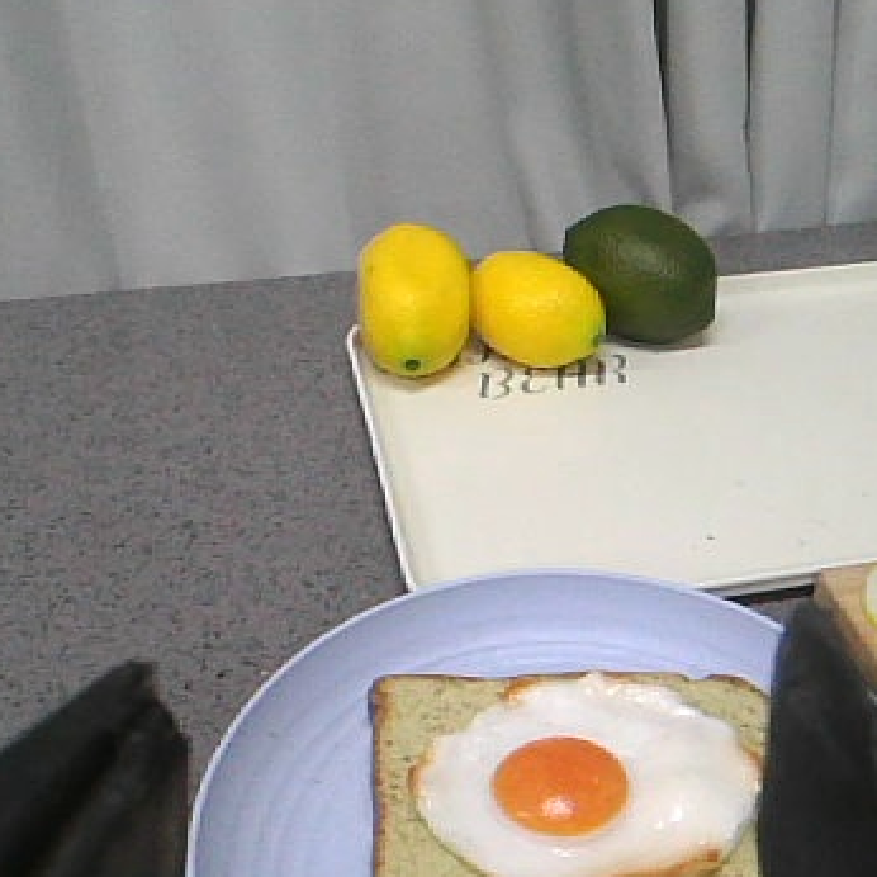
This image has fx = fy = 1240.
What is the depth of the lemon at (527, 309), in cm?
63.4
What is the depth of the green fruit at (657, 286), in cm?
65.3
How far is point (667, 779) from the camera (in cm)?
37.6
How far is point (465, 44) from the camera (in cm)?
69.9
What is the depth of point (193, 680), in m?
0.46
